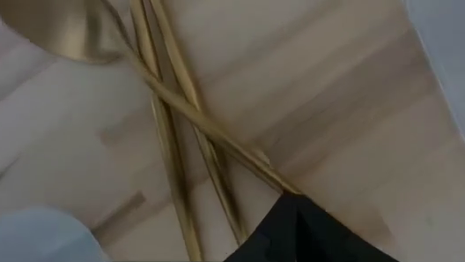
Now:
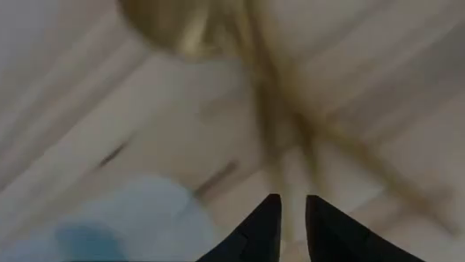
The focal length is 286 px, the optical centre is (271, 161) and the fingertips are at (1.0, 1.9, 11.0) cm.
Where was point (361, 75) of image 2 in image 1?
[279, 97]
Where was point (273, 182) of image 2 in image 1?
[184, 218]
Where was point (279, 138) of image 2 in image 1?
[189, 171]
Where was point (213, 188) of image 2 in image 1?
[116, 224]
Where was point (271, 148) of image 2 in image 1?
[181, 180]
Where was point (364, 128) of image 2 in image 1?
[285, 157]
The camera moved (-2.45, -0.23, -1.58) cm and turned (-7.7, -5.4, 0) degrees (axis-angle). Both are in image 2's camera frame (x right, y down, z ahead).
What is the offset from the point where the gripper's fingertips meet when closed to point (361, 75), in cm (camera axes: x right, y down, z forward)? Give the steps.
Match in image 1: (279, 97)
Lens distortion: small
Without the rotation = (279, 97) rotated by (7.7, 5.4, 0) degrees = (307, 54)
Parallax in x = 307 - 361 = -54 px
Pixels from centre = 307 - 271 = 36 px
Depth = (focal length * move right - pixels from centre * move ahead) / parallax = (286 * (-2.45) - 36 * (-1.58)) / (-54) = (-700.7 - (-56.88)) / (-54) = -643.82 / (-54) = 11.9 cm
Right of the camera = (x - centre x) * depth / focal length = (361 - 271) * 11.9 / 286 = 3.7 cm
Down from the camera = (y - centre y) * depth / focal length = (75 - 161) * 11.9 / 286 = -3.6 cm
From the fingertips = (right, down, depth) - fingertips = (3.7, -3.6, 11.9) - (1.0, 1.9, 11.0) = (2.7, -5.5, 0.9) cm
If I closed now, would that point be between the fingertips? no
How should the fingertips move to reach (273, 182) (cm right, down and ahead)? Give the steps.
Match in image 1: (184, 218)
Lens distortion: small
Without the rotation = (184, 218) rotated by (7.7, 5.4, 0) degrees = (214, 178)
Parallax in x = 214 - 273 = -59 px
Pixels from centre = 214 - 271 = -57 px
Depth = (focal length * move right - pixels from centre * move ahead) / parallax = (286 * (-2.45) - (-57) * (-1.58)) / (-59) = (-700.7 - 90.06) / (-59) = -790.76 / (-59) = 13.4 cm
Right of the camera = (x - centre x) * depth / focal length = (273 - 271) * 13.4 / 286 = 0.1 cm
Down from the camera = (y - centre y) * depth / focal length = (182 - 161) * 13.4 / 286 = 1.0 cm
From the fingertips = (right, down, depth) - fingertips = (0.1, 1.0, 13.4) - (1.0, 1.9, 11.0) = (-0.9, -0.9, 2.4) cm
If I closed now, would that point be between the fingertips? no
